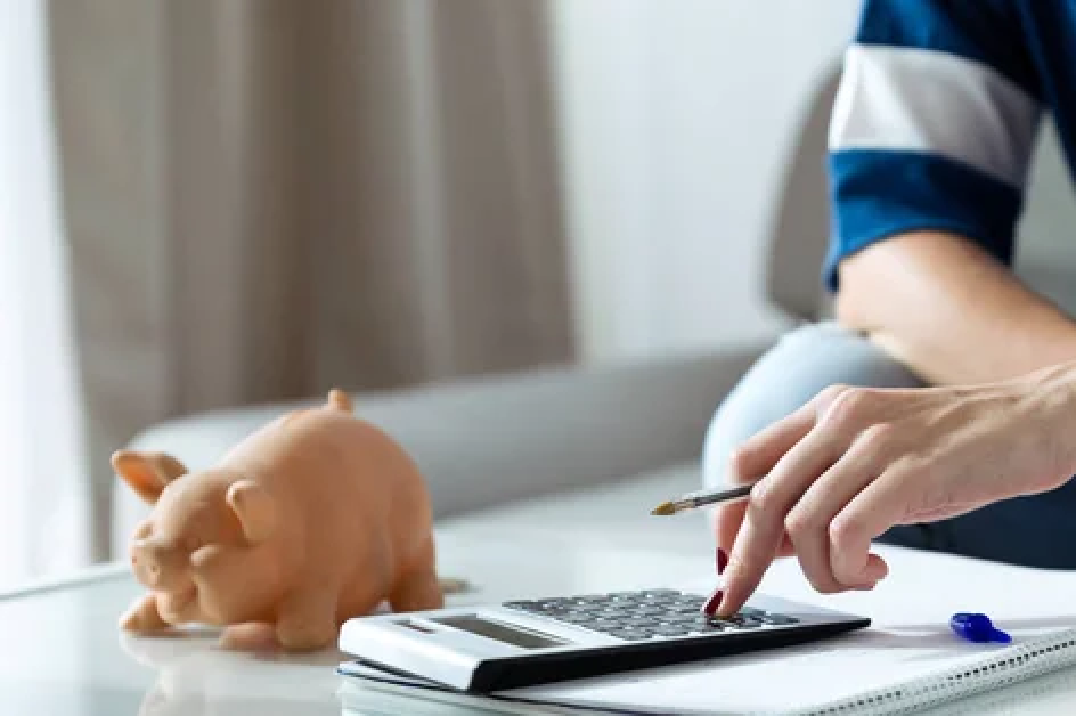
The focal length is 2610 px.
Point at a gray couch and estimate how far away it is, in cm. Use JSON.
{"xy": [646, 393], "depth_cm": 182.4}
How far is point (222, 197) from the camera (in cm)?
193.6
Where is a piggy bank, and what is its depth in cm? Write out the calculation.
Location: (283, 532)
Edges: (131, 557), (429, 509)
Size in the image = √((429 - 131)² + (557 - 509)²) = 302 px
Real size ≈ 11.9 cm
Depth = focal length · real size / size in the image = 2610 · 11.9 / 302 = 102.8 cm
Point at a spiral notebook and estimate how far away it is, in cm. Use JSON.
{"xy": [865, 657], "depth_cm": 95.5}
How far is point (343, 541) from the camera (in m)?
1.029
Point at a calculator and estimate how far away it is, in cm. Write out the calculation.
Location: (575, 635)
Edges: (343, 648), (867, 621)
Size in the image = √((867 - 343)² + (648 - 621)²) = 525 px
Real size ≈ 19.1 cm
Depth = focal length · real size / size in the image = 2610 · 19.1 / 525 = 95.0 cm
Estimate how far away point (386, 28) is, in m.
2.085
